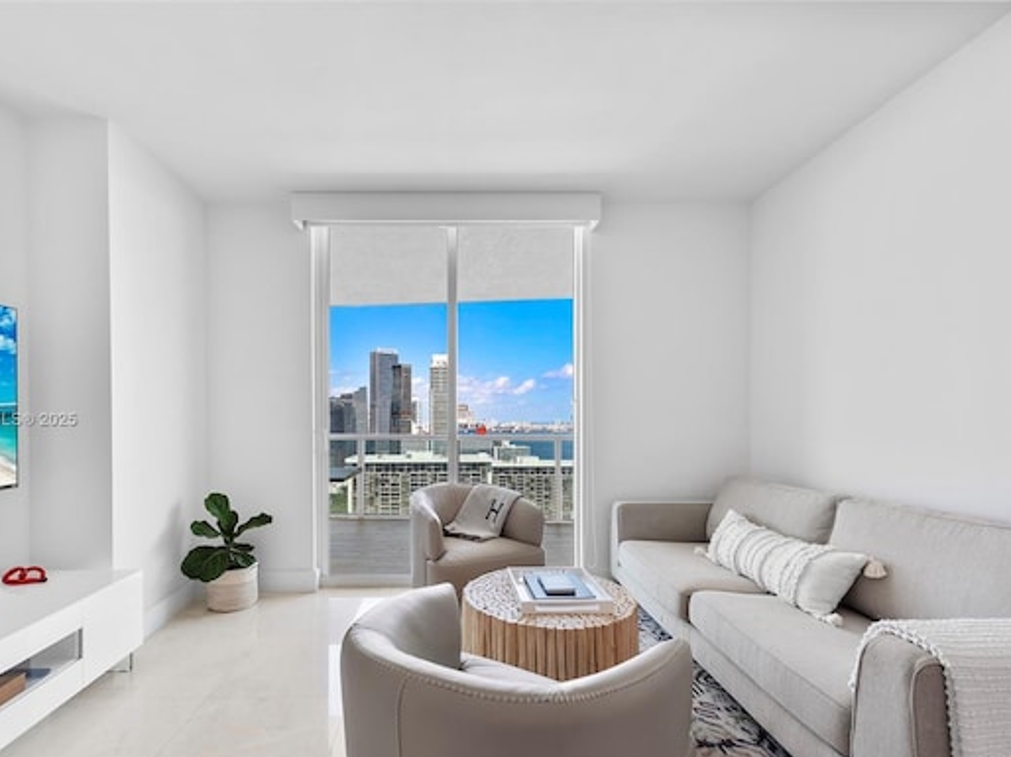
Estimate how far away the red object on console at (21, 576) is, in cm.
255.1
